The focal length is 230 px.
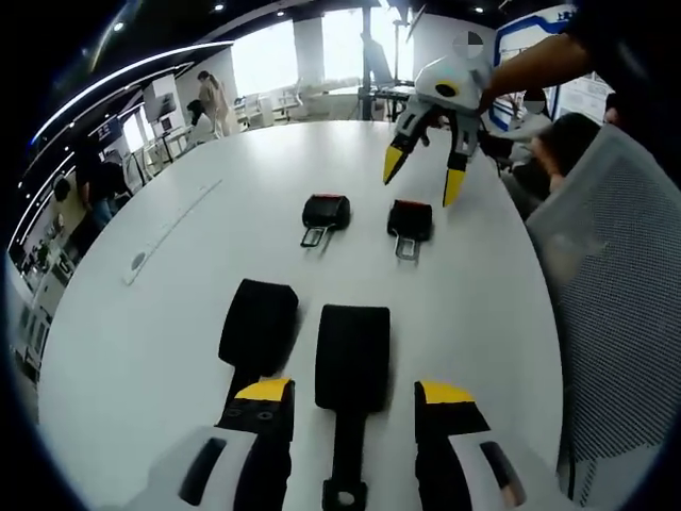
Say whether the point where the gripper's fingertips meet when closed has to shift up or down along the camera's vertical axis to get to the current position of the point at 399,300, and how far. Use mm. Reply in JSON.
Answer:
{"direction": "up", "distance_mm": 33}

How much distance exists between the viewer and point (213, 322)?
0.187 metres

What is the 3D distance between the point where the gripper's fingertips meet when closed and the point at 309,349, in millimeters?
66

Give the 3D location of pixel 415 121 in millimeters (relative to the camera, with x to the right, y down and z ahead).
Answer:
(79, -183, 223)

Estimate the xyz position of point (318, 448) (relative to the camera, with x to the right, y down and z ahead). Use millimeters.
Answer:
(-23, 124, 122)

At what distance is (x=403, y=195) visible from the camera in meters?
0.299

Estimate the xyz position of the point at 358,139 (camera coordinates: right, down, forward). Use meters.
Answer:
(0.016, -0.306, 0.461)

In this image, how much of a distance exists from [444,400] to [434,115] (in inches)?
11.73

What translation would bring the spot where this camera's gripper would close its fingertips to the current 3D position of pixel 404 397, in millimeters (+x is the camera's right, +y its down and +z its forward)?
(36, 34, 28)

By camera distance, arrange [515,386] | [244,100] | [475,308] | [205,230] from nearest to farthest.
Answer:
[515,386]
[475,308]
[205,230]
[244,100]

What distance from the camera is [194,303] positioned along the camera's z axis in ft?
0.657

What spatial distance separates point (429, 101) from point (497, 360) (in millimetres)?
290

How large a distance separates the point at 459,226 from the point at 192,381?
33.7 cm

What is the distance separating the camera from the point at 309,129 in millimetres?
552

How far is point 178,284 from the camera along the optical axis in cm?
21.6

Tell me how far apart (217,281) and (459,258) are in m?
0.265

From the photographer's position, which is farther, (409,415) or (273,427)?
(409,415)

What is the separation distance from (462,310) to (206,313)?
24.8 cm

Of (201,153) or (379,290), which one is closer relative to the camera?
(379,290)

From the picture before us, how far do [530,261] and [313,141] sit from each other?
1.662ft

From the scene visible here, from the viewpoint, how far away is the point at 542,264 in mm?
222

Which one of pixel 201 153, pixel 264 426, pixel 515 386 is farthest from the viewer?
pixel 201 153

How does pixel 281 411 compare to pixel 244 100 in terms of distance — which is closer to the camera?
pixel 281 411

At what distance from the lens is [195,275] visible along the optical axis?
225mm

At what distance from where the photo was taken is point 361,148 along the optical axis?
0.421m

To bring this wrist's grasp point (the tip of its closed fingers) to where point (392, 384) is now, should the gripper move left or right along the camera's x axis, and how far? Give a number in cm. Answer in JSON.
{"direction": "right", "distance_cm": 2.7}

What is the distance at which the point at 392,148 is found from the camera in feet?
0.771
